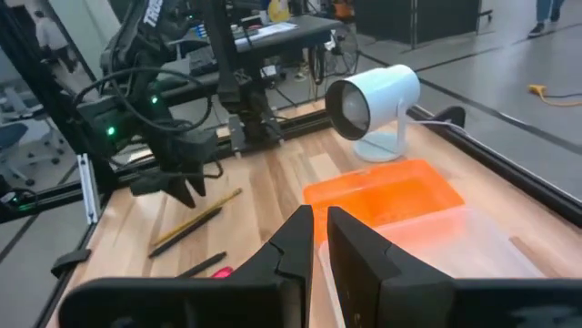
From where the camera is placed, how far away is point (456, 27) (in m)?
3.83

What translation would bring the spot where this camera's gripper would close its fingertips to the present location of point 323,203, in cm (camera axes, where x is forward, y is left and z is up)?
(39.2, -4.2, -4.4)

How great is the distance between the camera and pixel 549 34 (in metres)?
3.42

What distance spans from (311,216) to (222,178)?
1.861ft

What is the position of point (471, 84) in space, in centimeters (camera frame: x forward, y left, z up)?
(277.5, -169.1, 77.4)

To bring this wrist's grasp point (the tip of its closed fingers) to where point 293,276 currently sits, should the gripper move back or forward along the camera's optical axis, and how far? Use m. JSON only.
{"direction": "back", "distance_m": 0.051}

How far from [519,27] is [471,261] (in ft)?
15.35

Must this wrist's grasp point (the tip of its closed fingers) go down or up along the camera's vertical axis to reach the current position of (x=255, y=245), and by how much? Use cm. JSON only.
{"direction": "down", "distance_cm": 10.5}

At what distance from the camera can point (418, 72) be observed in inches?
128.66

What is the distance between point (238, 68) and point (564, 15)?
5016mm

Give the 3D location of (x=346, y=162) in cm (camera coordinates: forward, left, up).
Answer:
(59.7, -10.8, 0.8)

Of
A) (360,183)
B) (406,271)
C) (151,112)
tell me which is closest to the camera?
(406,271)

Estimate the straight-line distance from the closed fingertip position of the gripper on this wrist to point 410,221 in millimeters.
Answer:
325

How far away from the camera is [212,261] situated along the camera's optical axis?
44.6cm

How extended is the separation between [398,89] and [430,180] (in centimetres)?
16.4

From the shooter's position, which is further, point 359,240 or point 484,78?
point 484,78

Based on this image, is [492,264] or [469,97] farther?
[469,97]

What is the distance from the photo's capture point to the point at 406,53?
385.8cm

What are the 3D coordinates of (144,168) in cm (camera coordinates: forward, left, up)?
(72.2, 36.3, -0.4)

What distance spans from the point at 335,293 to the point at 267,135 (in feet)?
1.40

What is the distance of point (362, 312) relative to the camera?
71 mm

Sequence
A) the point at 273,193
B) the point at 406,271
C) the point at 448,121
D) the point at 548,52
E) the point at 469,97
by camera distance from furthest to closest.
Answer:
the point at 548,52, the point at 469,97, the point at 448,121, the point at 273,193, the point at 406,271

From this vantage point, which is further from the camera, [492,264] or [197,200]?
[197,200]

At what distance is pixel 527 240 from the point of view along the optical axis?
375 millimetres

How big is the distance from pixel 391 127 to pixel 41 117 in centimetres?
393.2

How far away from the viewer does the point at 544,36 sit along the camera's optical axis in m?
3.38

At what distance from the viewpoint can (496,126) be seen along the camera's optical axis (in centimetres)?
214.3
